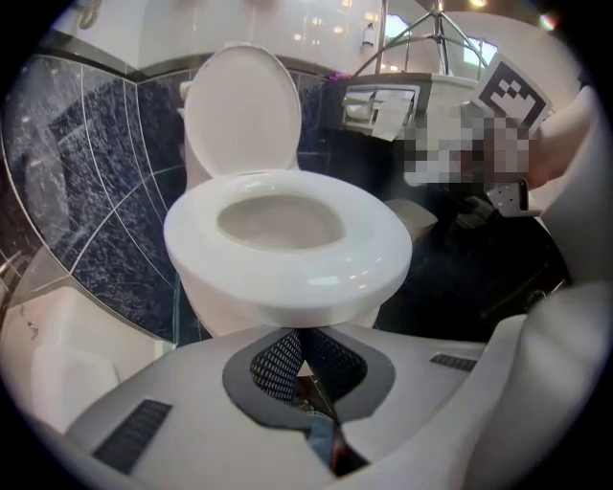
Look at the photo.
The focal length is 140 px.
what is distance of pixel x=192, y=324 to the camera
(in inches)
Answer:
18.0 in
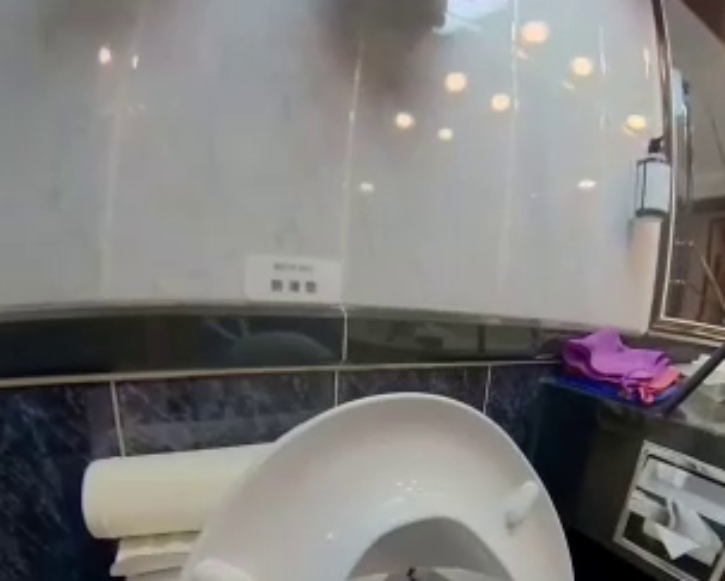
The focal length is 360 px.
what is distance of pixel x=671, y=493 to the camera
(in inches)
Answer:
12.0 in
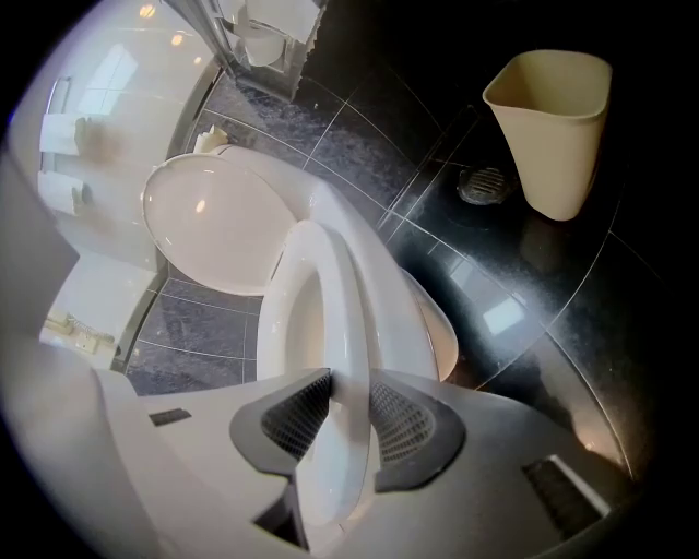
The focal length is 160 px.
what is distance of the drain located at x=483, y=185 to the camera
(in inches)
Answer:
15.5 in
